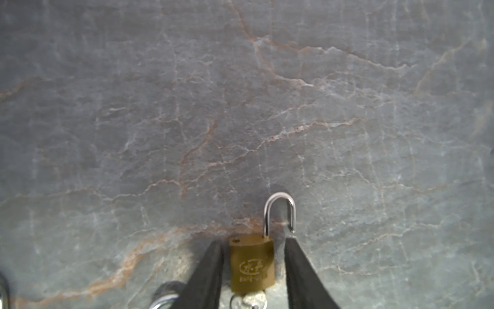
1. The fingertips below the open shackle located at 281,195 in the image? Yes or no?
Yes.
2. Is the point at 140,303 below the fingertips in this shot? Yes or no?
Yes.
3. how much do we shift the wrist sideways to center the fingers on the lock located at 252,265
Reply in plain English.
The left-right offset of the lock located at 252,265 with respect to the end effector is 0.2 centimetres right.
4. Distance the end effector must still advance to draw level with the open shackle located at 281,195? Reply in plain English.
Looking down the gripper's axis, the fingertips are behind the open shackle located at 281,195 by 2.1 centimetres.
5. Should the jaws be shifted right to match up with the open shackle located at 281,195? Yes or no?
yes
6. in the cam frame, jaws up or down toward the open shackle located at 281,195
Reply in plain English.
In this camera frame, the fingers aim at the open shackle located at 281,195 once they move up.
